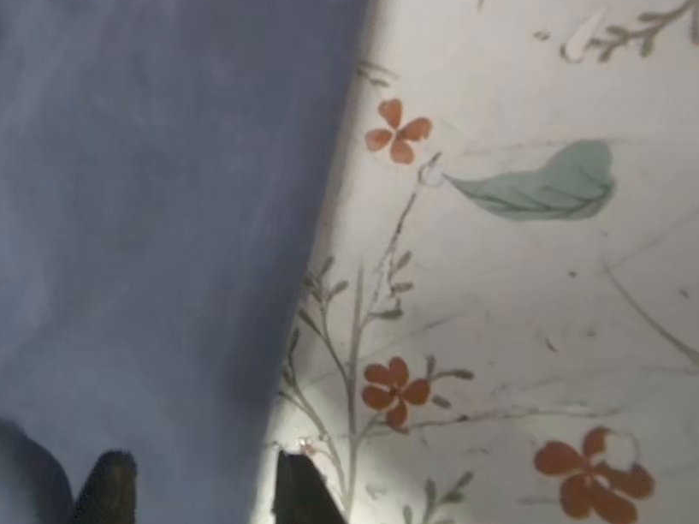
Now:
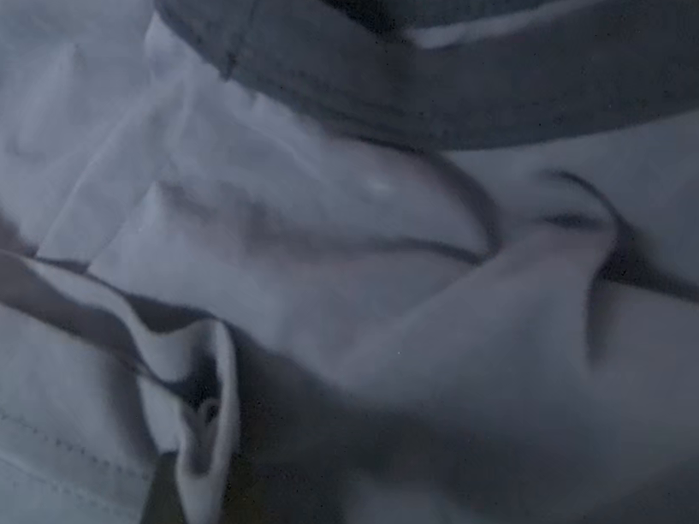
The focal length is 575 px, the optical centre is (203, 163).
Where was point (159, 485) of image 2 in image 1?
moved
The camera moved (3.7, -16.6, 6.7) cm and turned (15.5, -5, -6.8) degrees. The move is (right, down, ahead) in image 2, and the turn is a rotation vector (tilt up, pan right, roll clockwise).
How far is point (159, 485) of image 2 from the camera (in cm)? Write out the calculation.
In image 1: it moved, so can't triangulate
Estimated depth ~ 8.3 cm
